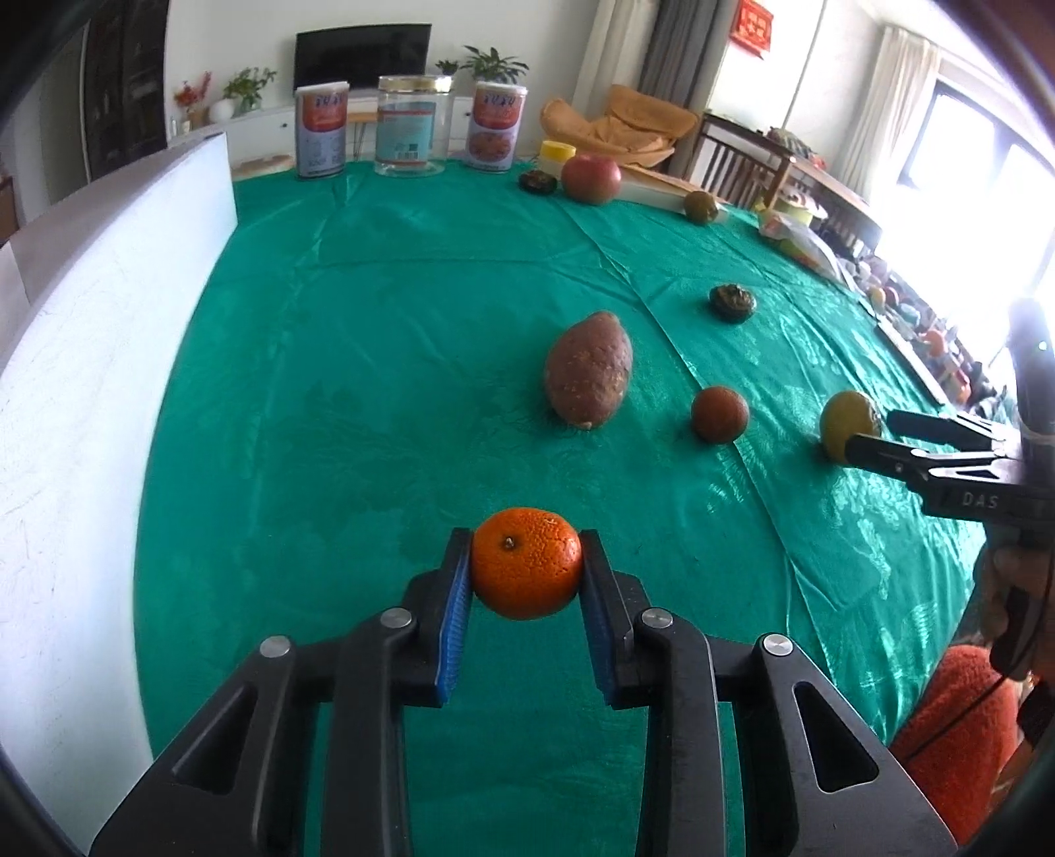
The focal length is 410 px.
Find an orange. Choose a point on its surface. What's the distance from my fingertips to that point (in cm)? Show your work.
Where the fingertips would meet: pixel (521, 542), depth ≈ 13.1 cm
Orange: pixel (526, 562), depth ≈ 10.0 cm
Forward = object depth − fingertip depth = 10.0 − 13.1 = -3.1 cm
Right of the fingertips ≈ 0.1 cm
Down from the fingertips ≈ -0.3 cm
Straight-line distance = √(forward² + right² + down²) = √((-3.1)² + 0.1² + (-0.3)²) = 3.1 cm
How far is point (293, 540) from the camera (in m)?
0.133
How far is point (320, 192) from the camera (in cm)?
33.4
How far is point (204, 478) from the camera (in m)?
0.138
